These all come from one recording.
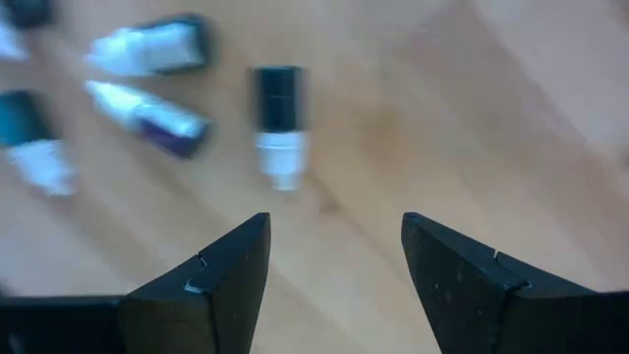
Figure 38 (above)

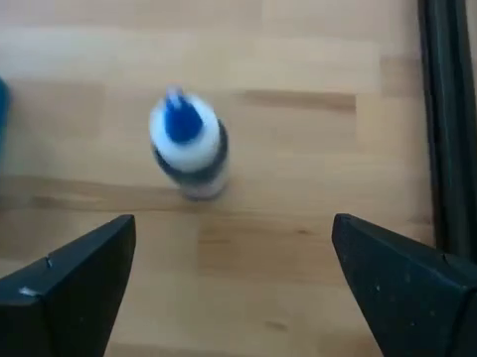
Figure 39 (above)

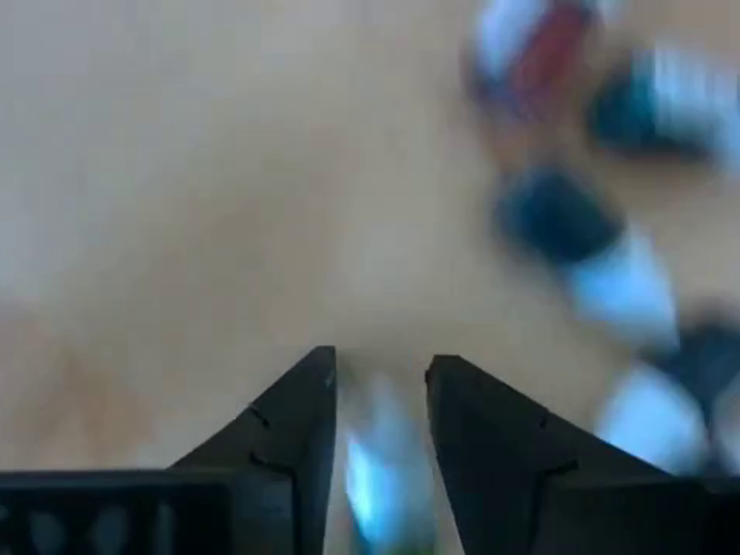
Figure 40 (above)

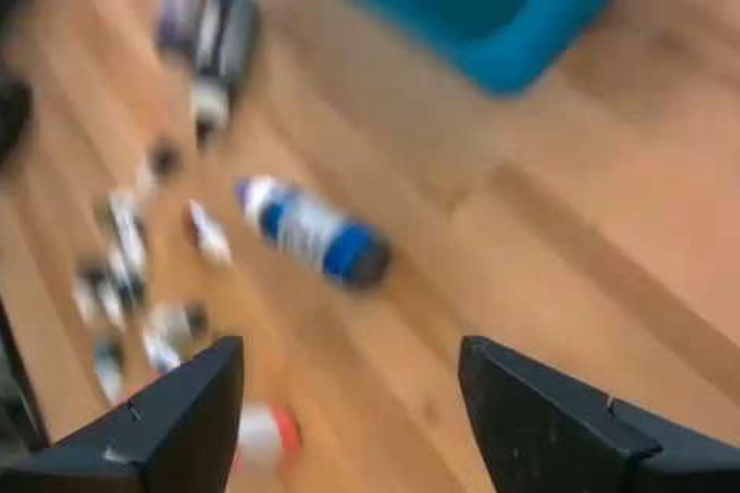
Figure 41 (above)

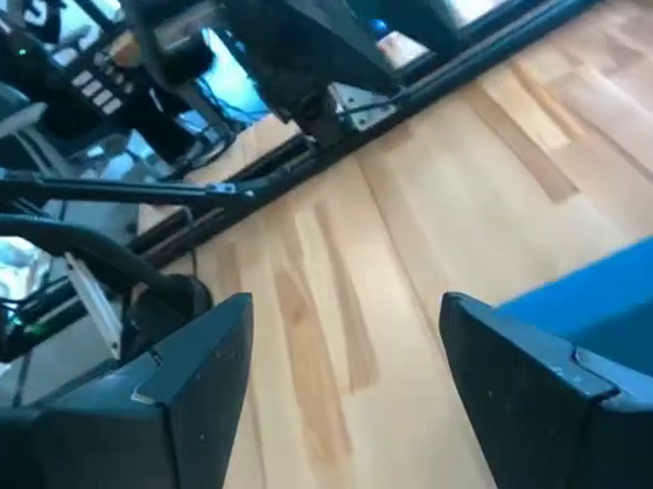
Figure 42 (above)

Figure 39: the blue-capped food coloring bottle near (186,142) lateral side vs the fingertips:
left
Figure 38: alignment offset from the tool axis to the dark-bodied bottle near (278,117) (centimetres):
2.3 to the left, 3.4 up
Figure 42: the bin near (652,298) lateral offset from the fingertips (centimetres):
22.8 to the right
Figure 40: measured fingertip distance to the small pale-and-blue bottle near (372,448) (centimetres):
1.9
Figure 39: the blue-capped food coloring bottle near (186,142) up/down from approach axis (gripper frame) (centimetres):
2.0 up
